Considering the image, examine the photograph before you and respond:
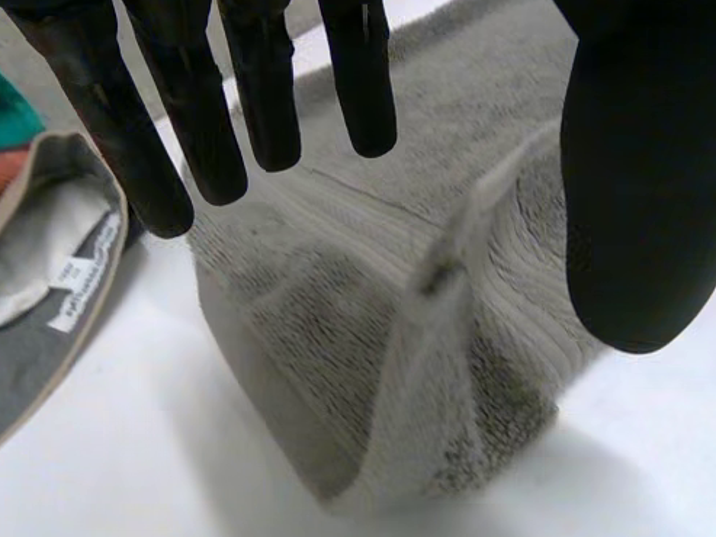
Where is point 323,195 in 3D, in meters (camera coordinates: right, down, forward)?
(-0.019, -0.039, 0.312)

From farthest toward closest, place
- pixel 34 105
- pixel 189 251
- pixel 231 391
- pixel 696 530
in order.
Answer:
pixel 34 105
pixel 189 251
pixel 231 391
pixel 696 530

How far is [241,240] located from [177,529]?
15.6cm

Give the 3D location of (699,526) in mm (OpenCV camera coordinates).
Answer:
(83, 63, 134)

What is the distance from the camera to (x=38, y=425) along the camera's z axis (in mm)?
239

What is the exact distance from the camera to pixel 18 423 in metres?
0.243

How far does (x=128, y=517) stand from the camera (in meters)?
0.186

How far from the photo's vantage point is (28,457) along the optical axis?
0.224 meters

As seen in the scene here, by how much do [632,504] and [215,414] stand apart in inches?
5.55

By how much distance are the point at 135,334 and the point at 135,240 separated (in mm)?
93

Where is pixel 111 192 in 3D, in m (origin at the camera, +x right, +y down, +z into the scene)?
(-0.141, -0.043, 0.327)

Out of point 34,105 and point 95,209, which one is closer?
point 95,209

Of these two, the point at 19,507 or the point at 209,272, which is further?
the point at 209,272

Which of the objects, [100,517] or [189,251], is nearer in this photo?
[100,517]

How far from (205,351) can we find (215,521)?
8.2 centimetres

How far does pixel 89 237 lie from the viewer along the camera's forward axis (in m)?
0.323

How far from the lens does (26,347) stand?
10.60 inches

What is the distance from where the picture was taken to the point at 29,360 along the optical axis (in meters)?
0.264

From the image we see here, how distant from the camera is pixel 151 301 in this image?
0.288m

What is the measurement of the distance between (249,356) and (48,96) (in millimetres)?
458

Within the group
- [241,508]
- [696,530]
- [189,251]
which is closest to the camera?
[696,530]

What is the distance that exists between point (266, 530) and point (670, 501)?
11.2 cm

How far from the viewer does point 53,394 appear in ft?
0.836
